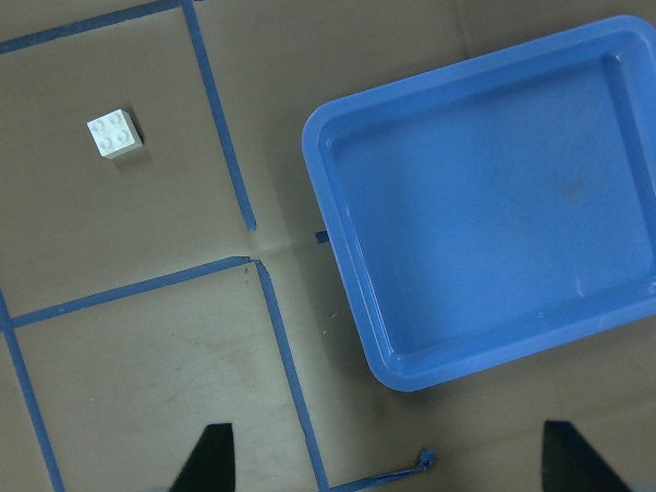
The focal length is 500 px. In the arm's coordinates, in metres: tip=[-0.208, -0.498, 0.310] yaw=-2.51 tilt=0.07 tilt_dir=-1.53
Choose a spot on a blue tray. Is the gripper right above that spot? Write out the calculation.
Blue tray: at (507, 195)
Spot straight below the gripper: (354, 295)
Gap right in the picture ≈ 0.146 m
Gap up in the picture ≈ 0.088 m
Picture right, in the arm's axes = (cos(yaw), sin(yaw)) = (cos(-2.51), sin(-2.51)) = (-0.807, -0.590)
Picture up, in the arm's axes = (-sin(yaw), cos(yaw)) = (0.590, -0.807)
Move = gap right * picture right + gap up * picture up = 0.146 * (-0.807, -0.590) + 0.088 * (0.590, -0.807) = (-0.066, -0.157) m
Target = tip + move = (-0.208, -0.498) + (-0.066, -0.157) = (-0.274, -0.655) m
Length of the move = sqrt((-0.066)^2 + (-0.157)^2) = 0.170 m
Lined up (within 0.02 m)? 0.170 >= 0.02, so no
